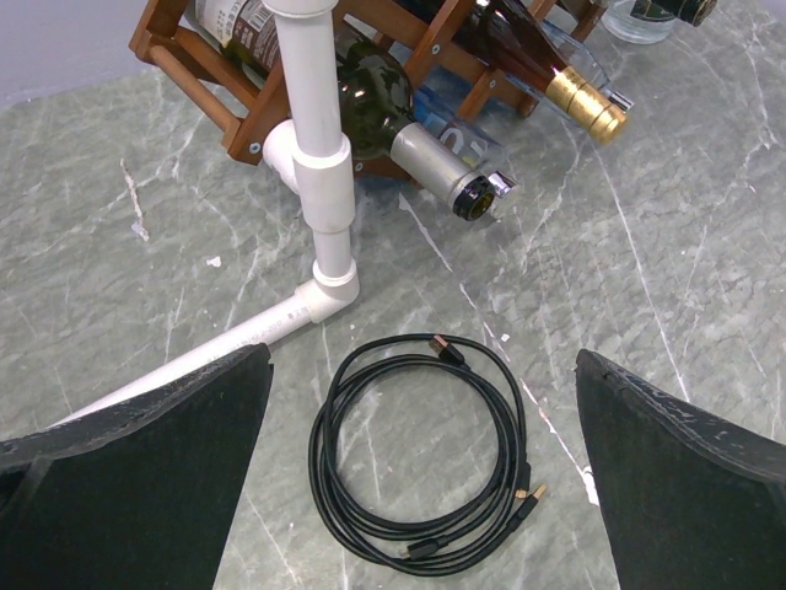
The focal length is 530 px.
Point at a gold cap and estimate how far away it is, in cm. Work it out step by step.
Location: (572, 92)
Endpoints: (554, 78), (618, 133)
Apparent span = sqrt((618 - 554)^2 + (133 - 78)^2) = 84 px
Real span ≈ 6.6 cm
Distance from the camera = focal length * real span / apparent span = 530 * 6.6 / 84 = 41.6 cm
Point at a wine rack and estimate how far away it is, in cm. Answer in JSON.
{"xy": [167, 46], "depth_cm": 35.6}
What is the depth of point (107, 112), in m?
0.533
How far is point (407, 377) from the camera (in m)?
0.424
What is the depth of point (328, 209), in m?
0.328
